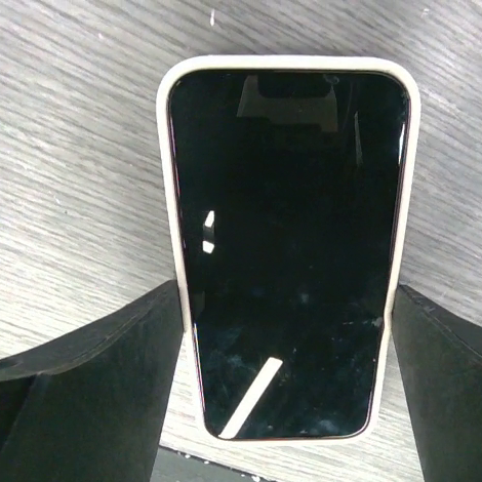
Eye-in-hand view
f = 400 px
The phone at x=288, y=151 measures 7.6cm across.
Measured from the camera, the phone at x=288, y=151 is 11.9cm away.
